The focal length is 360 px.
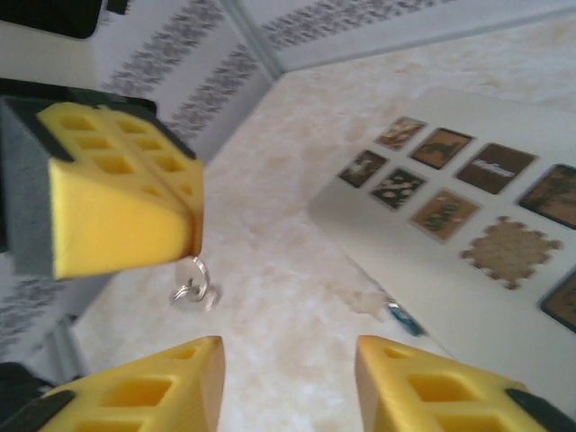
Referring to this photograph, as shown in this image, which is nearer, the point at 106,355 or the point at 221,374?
the point at 221,374

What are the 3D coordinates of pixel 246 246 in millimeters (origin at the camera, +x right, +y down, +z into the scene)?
(-60, 37, 503)

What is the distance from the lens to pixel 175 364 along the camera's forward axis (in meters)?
0.074

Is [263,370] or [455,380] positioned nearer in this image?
[455,380]

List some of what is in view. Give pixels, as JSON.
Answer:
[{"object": "wire ring", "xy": [187, 287]}, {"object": "padlock", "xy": [402, 318]}]

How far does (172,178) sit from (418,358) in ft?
0.277

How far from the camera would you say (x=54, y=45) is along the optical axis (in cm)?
12.9

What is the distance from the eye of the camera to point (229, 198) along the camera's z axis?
2.016ft

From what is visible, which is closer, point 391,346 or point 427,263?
point 391,346

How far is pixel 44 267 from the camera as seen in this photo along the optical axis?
0.103 metres

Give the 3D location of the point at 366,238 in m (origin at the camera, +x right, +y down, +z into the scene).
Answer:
(0.061, 0.014, 0.275)

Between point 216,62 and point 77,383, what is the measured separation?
84.7 cm

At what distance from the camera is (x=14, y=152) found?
102mm

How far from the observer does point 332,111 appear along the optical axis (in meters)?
0.602

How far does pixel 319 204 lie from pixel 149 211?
0.246 metres

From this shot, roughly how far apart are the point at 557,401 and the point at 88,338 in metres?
0.639

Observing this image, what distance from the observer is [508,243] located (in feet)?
0.687

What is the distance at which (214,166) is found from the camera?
2.405 feet
